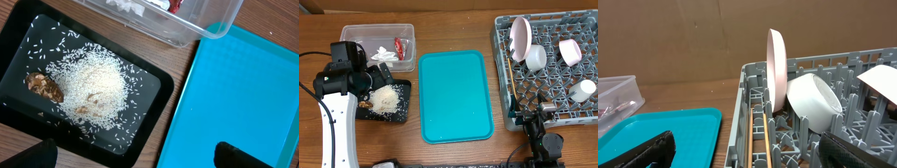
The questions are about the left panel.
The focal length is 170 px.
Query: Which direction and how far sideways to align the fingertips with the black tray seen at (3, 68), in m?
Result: 0.213 m left
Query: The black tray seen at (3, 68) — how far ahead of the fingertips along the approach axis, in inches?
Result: Around 7.0 in
